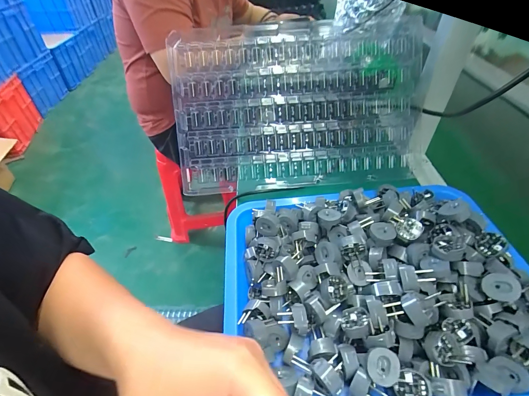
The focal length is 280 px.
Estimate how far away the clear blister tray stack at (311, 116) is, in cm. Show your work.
Edges: (173, 107), (418, 82)
Physical size ≈ 38.1 cm
Size in the image = √((418 − 173)² + (107 − 82)²) = 246 px
Distance from the camera = focal length × physical size ÷ size in the image = 280 × 38.1 ÷ 246 = 43.4 cm
